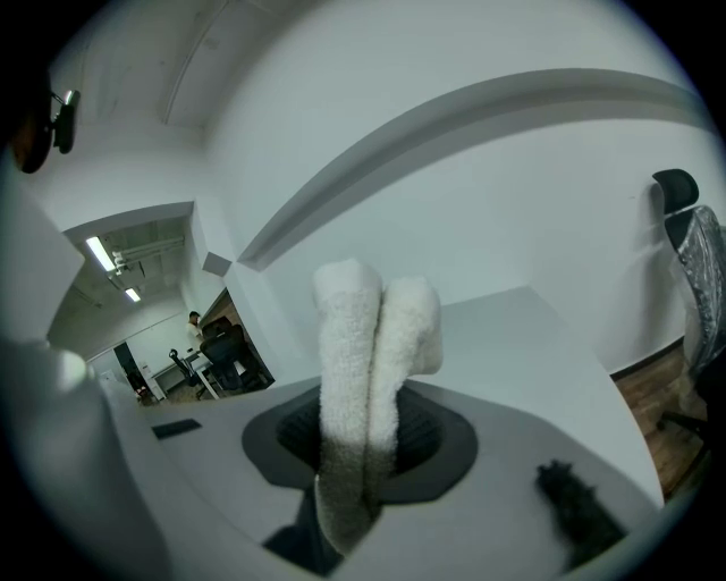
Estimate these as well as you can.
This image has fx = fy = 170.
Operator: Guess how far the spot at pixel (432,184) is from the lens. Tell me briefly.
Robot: The camera sees the spot at pixel (432,184) at a depth of 22.4 inches.
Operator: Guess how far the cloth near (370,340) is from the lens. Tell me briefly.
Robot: The camera sees the cloth near (370,340) at a depth of 3.3 inches.
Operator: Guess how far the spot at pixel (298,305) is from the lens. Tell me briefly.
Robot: The camera sees the spot at pixel (298,305) at a depth of 47.2 inches.
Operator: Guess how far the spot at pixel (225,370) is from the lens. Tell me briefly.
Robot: The camera sees the spot at pixel (225,370) at a depth of 58.8 inches.
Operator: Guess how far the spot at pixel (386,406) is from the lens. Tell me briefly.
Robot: The camera sees the spot at pixel (386,406) at a depth of 3.1 inches.
